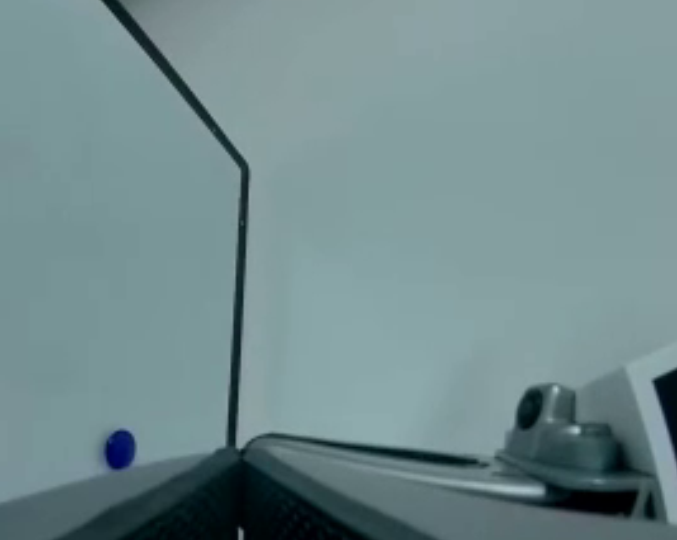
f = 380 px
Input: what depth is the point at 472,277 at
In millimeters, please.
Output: Around 464 millimeters.
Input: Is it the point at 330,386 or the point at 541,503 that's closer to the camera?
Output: The point at 541,503.
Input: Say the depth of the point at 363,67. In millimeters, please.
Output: Around 635 millimeters.
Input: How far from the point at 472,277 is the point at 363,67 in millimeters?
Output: Around 413 millimeters.
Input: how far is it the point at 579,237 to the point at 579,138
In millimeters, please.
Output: Around 147 millimeters.
